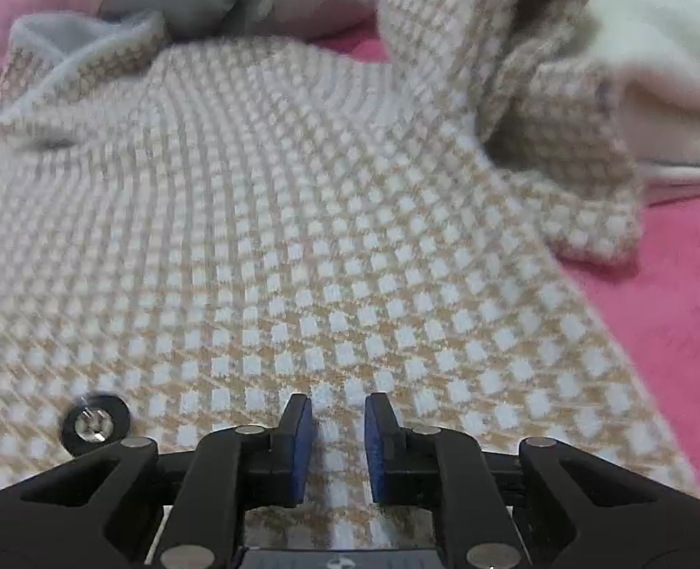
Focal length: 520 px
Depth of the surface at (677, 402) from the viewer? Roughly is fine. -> 17 cm
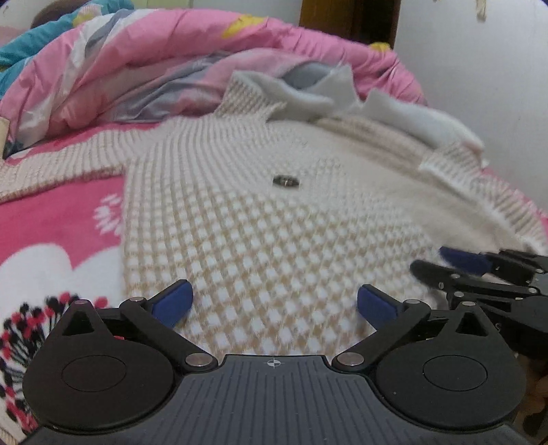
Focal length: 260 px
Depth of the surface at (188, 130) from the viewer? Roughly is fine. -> 39 cm
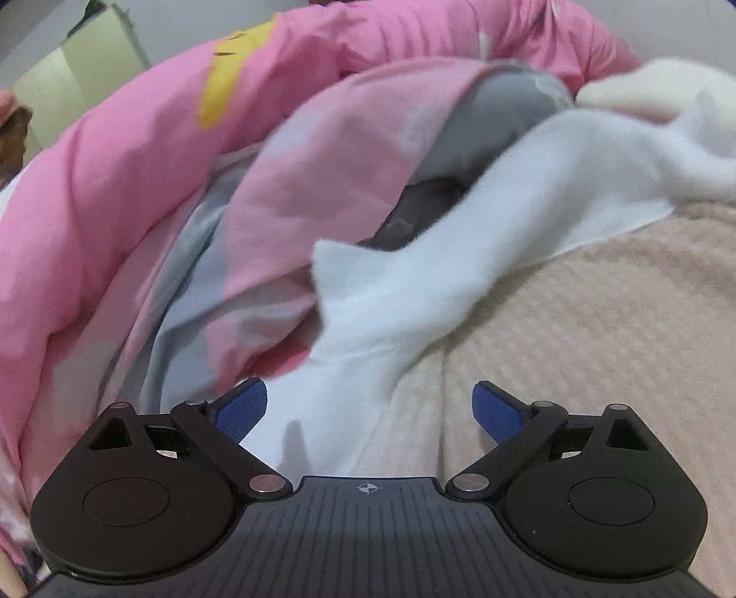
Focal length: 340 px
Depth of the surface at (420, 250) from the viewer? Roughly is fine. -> 23 cm
